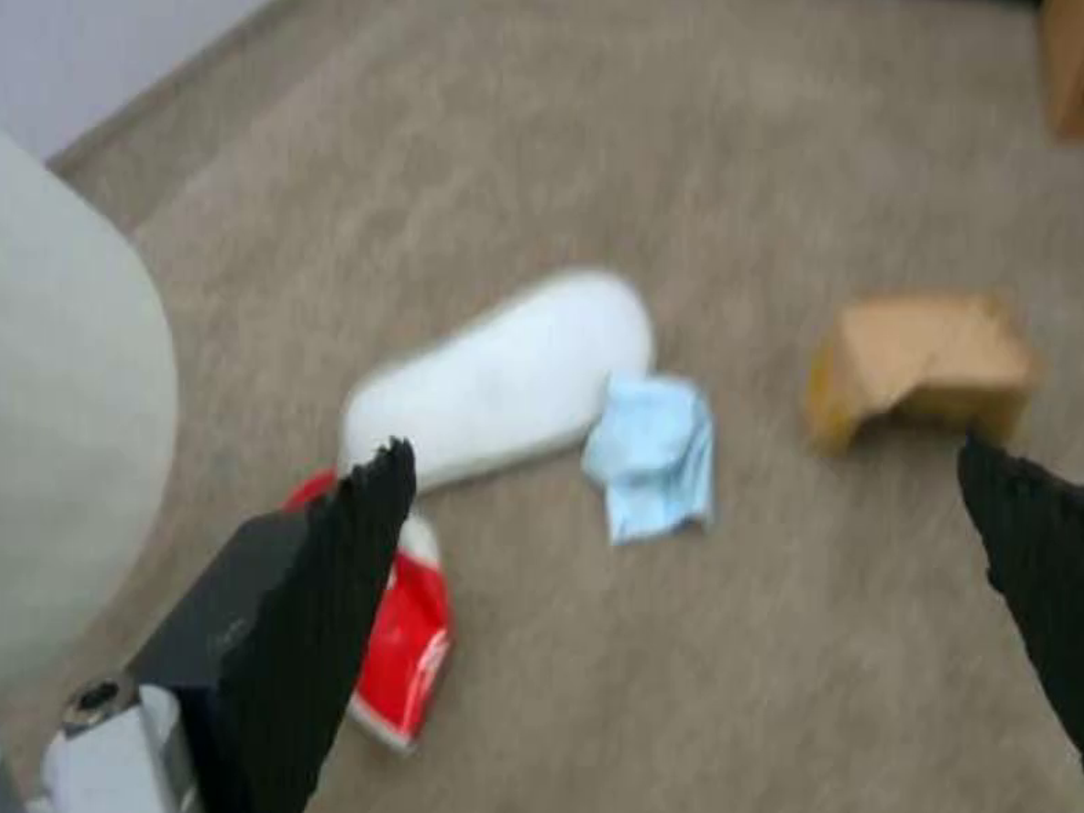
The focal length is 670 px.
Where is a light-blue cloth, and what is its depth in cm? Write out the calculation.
Position in the image: (650, 438)
Edges: (583, 460), (711, 460)
Apparent size = 711 − 583 = 128 px
True size ≈ 9.8 cm
Distance from the camera = focal length × true size / apparent size = 670 × 9.8 / 128 = 51.3 cm
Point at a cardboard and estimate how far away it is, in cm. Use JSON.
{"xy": [940, 360], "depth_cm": 48.3}
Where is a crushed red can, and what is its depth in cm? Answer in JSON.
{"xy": [412, 624], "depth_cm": 42.3}
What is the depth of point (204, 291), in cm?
65.3
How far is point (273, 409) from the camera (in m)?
0.569
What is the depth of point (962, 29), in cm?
93.3
